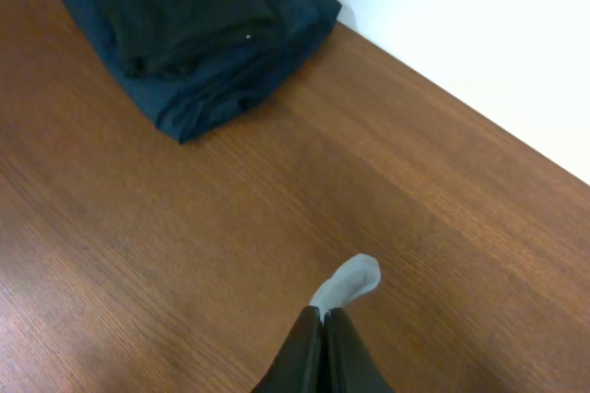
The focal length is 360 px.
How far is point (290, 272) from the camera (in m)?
0.349
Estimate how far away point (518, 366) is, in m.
0.324
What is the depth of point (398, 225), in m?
0.373
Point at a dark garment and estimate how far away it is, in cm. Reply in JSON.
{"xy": [168, 31], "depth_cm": 38.0}
